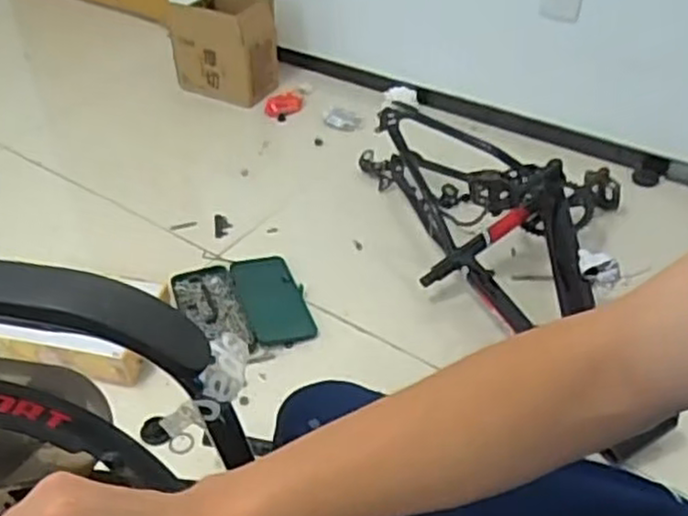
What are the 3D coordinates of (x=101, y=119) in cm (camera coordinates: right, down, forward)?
(-65.6, -37.4, 194.7)

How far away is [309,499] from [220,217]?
132.6 cm

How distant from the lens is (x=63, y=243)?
62.42 inches

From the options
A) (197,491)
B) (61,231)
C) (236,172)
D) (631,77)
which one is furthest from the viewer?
(631,77)

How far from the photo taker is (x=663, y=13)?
186.1 cm

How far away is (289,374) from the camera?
131.4cm

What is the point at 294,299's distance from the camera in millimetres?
1435

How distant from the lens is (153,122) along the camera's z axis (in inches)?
76.50

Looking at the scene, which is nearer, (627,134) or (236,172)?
(236,172)

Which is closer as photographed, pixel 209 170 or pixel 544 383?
pixel 544 383

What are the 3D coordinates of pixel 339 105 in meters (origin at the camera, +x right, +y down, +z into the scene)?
(-0.017, -0.399, 1.981)

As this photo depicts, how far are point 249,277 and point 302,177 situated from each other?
0.370 m

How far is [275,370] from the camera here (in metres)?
1.310

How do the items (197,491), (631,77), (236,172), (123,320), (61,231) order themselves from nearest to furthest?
(197,491)
(123,320)
(61,231)
(236,172)
(631,77)

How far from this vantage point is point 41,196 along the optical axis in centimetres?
170.6

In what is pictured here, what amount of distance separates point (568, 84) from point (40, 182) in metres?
1.360

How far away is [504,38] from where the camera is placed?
71.45 inches

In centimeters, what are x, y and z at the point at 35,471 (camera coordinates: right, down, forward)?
(-22.7, 15.6, 50.5)

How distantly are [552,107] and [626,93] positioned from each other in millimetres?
184

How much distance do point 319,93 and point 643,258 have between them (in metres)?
0.931

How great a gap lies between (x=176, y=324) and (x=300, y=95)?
1589mm

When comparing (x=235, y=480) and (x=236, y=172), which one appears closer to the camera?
(x=235, y=480)

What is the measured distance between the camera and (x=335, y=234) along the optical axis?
1.614 m
